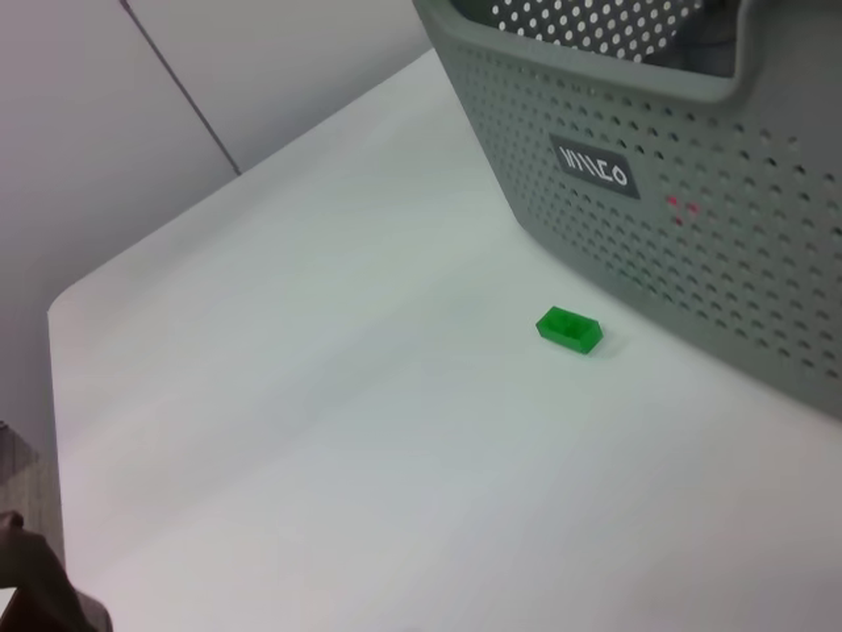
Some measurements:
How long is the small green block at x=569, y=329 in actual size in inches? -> ~1.3 inches
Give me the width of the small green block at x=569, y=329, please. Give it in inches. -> ~0.7 inches
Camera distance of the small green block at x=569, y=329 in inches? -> ~15.8 inches
